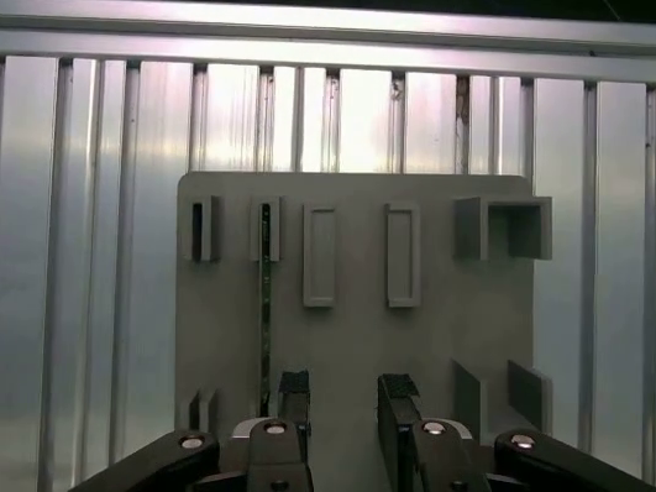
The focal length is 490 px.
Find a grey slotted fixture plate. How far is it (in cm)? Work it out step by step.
Position in the image: (356, 315)
Edge pixels: (176, 330), (531, 335)
Size in pixels = √((531 - 176)² + (335 - 330)²) = 355 px
Physical size ≈ 20.5 cm
Distance = focal length × physical size / size in pixels = 490 × 20.5 / 355 = 28.3 cm
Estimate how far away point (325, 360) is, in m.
0.279
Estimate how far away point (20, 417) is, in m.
0.280
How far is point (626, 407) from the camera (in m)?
0.291
